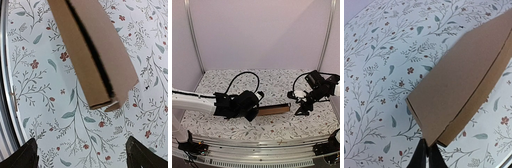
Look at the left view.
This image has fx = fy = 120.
what is distance of point 31,78 to the camera
(in centimeters) A rough figure will do.
Answer:
23 cm
what is distance of point 0,119 to the camera
(in centimeters) A rough figure will do.
Answer:
21 cm
what is distance of point 22,59 to the camera
(in centimeters) A rough figure will do.
Answer:
23 cm
what is distance of point 129,48 to the camera
(in centimeters) A rough figure will do.
Answer:
24 cm
